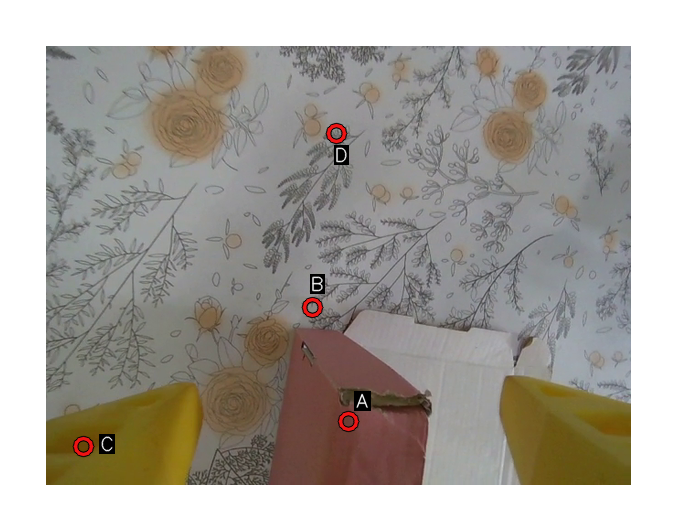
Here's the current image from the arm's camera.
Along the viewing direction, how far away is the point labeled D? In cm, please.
23.5 cm
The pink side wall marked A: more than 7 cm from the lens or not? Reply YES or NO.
YES
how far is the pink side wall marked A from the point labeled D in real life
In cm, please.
19.1 cm
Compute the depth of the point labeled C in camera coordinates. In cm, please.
7.2 cm
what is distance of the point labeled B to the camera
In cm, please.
22.7 cm
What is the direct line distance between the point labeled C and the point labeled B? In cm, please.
15.9 cm
